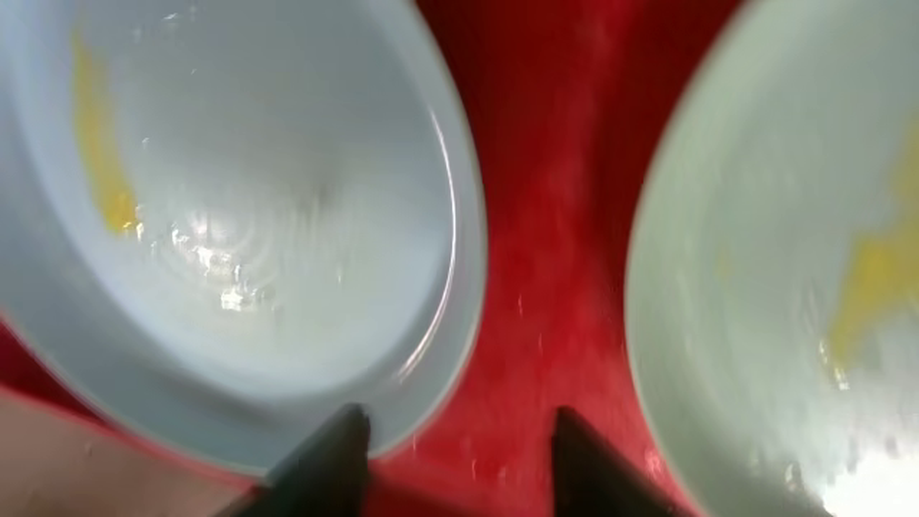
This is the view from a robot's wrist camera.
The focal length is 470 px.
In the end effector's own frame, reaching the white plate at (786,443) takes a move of 0.086 meters to the right, 0.023 meters down and 0.018 meters forward.
